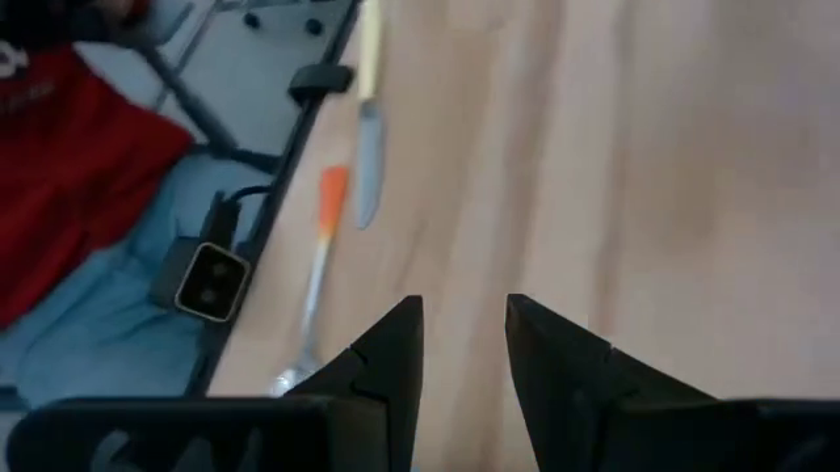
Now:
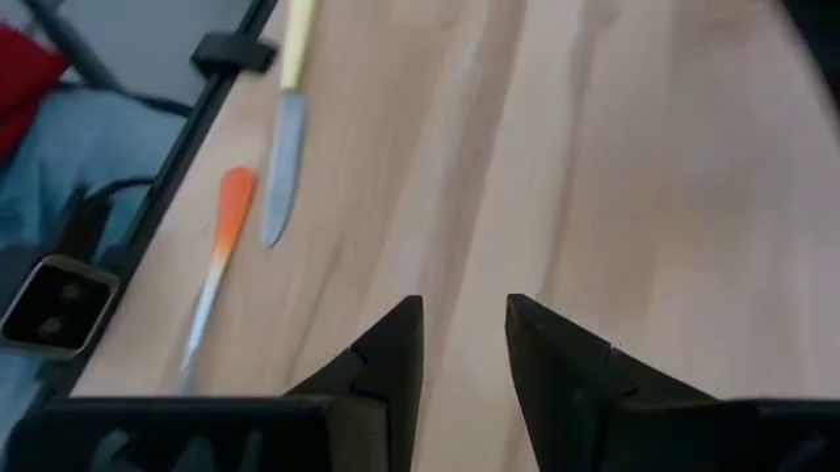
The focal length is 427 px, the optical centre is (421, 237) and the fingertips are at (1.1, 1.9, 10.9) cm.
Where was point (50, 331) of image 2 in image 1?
[207, 300]
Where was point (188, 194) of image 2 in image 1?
[295, 194]
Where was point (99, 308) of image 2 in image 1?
[237, 285]
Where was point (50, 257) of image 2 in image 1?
[204, 244]
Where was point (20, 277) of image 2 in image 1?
[188, 256]
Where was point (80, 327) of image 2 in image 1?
[226, 299]
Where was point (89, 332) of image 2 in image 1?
[232, 303]
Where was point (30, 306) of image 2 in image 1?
[195, 280]
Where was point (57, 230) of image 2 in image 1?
[207, 224]
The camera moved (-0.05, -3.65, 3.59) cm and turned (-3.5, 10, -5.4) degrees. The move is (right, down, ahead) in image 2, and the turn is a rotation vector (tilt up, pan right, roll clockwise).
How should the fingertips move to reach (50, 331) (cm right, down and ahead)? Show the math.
In image 1: (207, 300)
Lens distortion: small
Without the rotation = (207, 300) rotated by (3.5, -10, 5.4) degrees = (101, 253)
Parallax in y = 253 - 331 = -78 px
Pixels from centre = 253 - 237 = 16 px
Depth = (focal length × move down - pixels from centre × move ahead) / parallax = (427 × (-3.65) - 16 × 3.59) / (-78) = (-1558.55 - 57.44) / (-78) = -1615.99 / (-78) = 20.7 cm
Right of the camera ≈ -18.2 cm
Down from the camera ≈ 4.6 cm
From the fingertips = (right, down, depth) - fingertips = (-18.2, 4.6, 20.7) - (1.1, 1.9, 10.9) = (-19.3, 2.7, 9.8) cm
Between the fingers? no
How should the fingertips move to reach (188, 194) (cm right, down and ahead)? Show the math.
In image 1: (295, 194)
Lens distortion: small
Without the rotation = (295, 194) rotated by (3.5, -10, 5.4) degrees = (214, 147)
Parallax in y = 147 - 194 = -47 px
Pixels from centre = 147 - 237 = -90 px
Depth = (focal length × move down - pixels from centre × move ahead) / parallax = (427 × (-3.65) - (-90) × 3.59) / (-47) = (-1558.55 - (-323.1)) / (-47) = -1235.45 / (-47) = 26.3 cm
Right of the camera ≈ -14.5 cm
Down from the camera ≈ -2.7 cm
From the fingertips = (right, down, depth) - fingertips = (-14.5, -2.7, 26.3) - (1.1, 1.9, 10.9) = (-15.6, -4.6, 15.4) cm
Between the fingers? no
